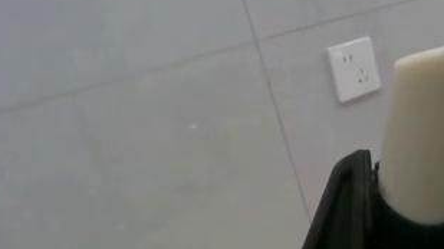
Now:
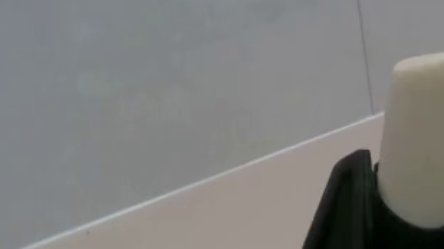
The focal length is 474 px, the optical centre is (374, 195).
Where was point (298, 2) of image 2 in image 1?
[254, 213]
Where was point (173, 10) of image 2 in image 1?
[150, 243]
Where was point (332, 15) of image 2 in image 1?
[283, 217]
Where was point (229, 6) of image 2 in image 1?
[197, 229]
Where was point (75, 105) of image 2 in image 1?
out of view
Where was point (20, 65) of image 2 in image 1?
out of view
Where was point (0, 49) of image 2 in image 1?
out of view
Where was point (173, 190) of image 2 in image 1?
out of view
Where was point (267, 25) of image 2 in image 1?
[230, 237]
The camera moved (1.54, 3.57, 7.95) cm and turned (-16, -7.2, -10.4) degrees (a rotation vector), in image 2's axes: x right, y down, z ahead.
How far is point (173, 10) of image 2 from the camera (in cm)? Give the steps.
Match in image 1: (150, 243)
Lens distortion: small
With the camera's turn undone = (150, 243) rotated by (16, 7.2, 10.4) degrees = (222, 76)
Parallax in y = 76 − 10 = 66 px
Pixels from centre = 76 − 195 = -119 px
Depth = (focal length × move down − pixels from centre × move ahead) / parallax = (474 × 3.57 − (-119) × 7.95) / 66 = (1692.18 − (-946.05)) / 66 = 2638.23 / 66 = 40.0 cm
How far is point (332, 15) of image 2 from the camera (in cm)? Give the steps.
Match in image 1: (283, 217)
Lens distortion: small
With the camera's turn undone = (283, 217) rotated by (16, 7.2, 10.4) degrees = (352, 72)
Parallax in y = 72 − 15 = 57 px
Pixels from centre = 72 − 195 = -123 px
Depth = (focal length × move down − pixels from centre × move ahead) / parallax = (474 × 3.57 − (-123) × 7.95) / 57 = (1692.18 − (-977.85)) / 57 = 2670.03 / 57 = 46.8 cm
